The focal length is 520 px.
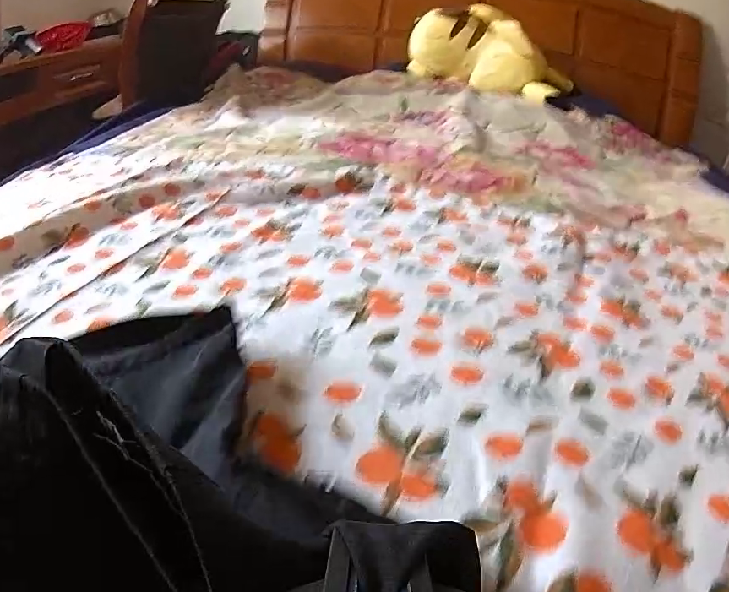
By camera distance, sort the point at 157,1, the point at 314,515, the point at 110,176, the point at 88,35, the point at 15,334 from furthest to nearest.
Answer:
the point at 88,35 → the point at 157,1 → the point at 110,176 → the point at 15,334 → the point at 314,515

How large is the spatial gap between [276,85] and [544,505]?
1.384 meters

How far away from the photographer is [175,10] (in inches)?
46.10

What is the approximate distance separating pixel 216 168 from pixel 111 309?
41.3cm

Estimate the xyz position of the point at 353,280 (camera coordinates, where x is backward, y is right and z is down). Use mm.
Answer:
(-479, -10, -14)

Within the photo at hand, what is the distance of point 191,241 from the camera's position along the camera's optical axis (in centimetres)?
55.2

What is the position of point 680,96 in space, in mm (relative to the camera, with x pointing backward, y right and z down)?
(-1306, 895, -640)

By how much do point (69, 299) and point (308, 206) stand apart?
0.303m

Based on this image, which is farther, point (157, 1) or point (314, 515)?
point (157, 1)

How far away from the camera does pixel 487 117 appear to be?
121.0 cm

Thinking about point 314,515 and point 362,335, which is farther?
point 362,335

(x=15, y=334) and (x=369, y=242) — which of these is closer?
(x=15, y=334)

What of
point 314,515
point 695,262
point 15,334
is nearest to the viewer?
point 314,515

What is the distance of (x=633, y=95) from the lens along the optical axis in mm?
1360

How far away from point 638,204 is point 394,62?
1.021 metres

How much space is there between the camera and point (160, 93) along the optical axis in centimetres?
126.8

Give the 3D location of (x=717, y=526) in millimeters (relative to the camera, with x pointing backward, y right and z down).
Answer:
(-240, 205, 120)

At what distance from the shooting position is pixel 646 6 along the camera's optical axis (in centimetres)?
127.1

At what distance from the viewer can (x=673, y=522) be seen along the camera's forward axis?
24.6 cm

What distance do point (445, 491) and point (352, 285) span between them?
9.46 inches

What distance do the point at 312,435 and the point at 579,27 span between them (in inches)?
60.40

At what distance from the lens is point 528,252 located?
0.553 metres

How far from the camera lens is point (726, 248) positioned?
58.1 centimetres
